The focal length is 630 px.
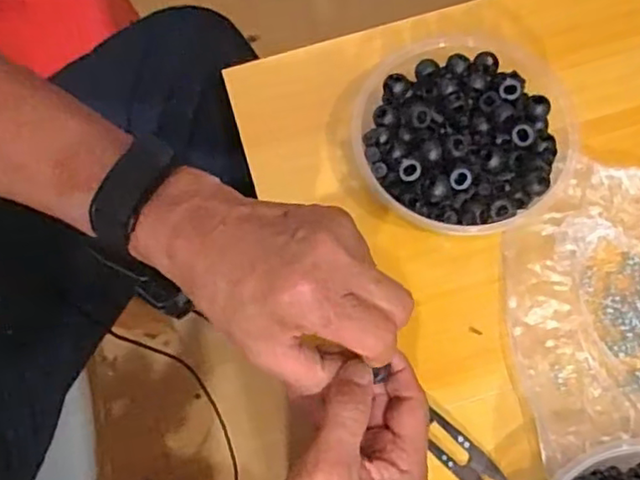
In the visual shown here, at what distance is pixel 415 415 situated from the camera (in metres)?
0.348

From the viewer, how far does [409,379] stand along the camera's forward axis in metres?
0.358

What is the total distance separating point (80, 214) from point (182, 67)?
225 mm

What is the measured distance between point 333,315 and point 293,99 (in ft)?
0.809

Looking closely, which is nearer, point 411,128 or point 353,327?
point 353,327

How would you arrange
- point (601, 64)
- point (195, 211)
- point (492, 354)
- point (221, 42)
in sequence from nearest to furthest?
1. point (195, 211)
2. point (492, 354)
3. point (601, 64)
4. point (221, 42)

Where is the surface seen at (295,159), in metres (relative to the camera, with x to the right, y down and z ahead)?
(-0.018, -0.060, 0.477)

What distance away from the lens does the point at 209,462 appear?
0.867 metres

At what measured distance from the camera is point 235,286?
313mm

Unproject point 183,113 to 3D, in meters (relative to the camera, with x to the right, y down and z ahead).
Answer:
(-0.111, -0.103, 0.523)

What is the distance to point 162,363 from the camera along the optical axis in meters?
0.930

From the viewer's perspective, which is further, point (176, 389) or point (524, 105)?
point (176, 389)

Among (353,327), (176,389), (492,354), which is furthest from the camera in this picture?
(176,389)

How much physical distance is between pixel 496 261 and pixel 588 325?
0.073 m

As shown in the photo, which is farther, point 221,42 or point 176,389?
point 176,389

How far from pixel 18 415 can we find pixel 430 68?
1.427ft

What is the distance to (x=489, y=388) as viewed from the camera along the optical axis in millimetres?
403

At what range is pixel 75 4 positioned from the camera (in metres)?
0.810

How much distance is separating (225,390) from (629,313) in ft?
2.111

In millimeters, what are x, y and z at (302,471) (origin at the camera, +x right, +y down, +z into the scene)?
(-8, 112, 305)

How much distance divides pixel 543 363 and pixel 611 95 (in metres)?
0.217

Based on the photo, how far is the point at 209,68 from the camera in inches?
20.99

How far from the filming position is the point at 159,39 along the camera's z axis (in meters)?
0.548
